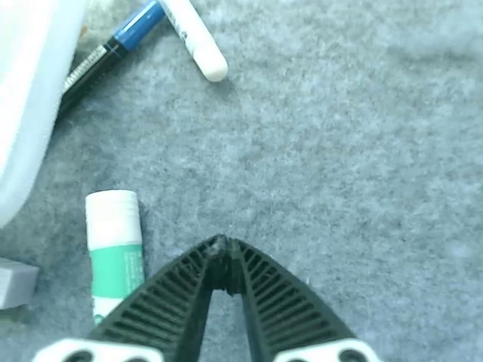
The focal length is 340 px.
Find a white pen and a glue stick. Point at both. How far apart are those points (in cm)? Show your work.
White pen: pixel (192, 34), depth ≈ 14.5 cm
Glue stick: pixel (114, 244), depth ≈ 13.0 cm
Gap in the image plane ≈ 9.1 cm
Depth gap = 14.5 - 13.0 = 1.5 cm
Distance = √(gap in the image plane² + depth gap²) = √(9.1² + 1.5²) = 9.2 cm
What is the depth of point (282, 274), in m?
0.104
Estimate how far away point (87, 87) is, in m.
0.155
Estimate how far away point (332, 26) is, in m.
0.151
